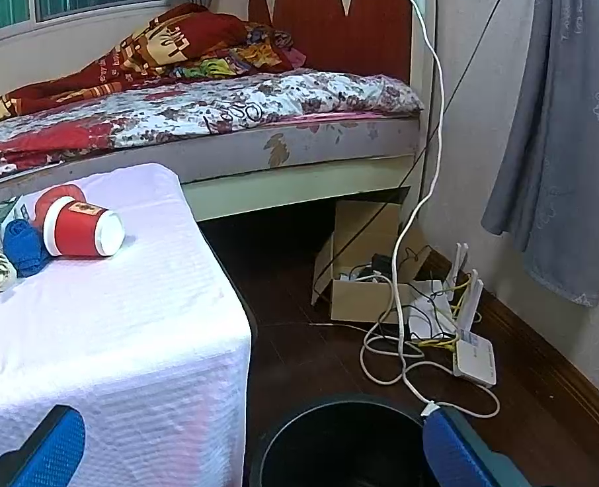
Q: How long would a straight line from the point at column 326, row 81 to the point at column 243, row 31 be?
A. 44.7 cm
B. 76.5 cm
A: B
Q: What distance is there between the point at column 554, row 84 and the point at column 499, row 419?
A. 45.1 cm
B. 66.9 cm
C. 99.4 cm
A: B
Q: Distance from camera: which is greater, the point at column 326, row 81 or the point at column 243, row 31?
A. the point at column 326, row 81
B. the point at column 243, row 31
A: B
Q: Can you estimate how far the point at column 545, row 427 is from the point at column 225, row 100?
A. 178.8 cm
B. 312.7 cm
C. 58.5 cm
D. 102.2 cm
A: D
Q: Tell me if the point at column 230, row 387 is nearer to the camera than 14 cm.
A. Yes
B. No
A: B
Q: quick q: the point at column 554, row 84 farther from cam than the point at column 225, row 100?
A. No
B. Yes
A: A
